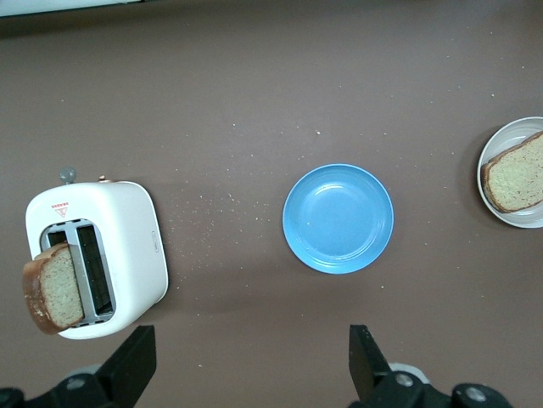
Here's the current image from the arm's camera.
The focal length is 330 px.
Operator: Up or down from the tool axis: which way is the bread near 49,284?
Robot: down
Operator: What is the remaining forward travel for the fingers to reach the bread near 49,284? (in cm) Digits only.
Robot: 24.0
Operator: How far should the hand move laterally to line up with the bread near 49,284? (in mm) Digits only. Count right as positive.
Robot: -272
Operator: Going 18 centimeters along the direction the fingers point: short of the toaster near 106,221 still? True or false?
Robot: True.
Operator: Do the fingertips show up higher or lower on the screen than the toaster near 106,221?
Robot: Lower.
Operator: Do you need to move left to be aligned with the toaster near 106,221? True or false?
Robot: True.
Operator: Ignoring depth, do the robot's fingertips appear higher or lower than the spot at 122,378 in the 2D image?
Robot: Higher.
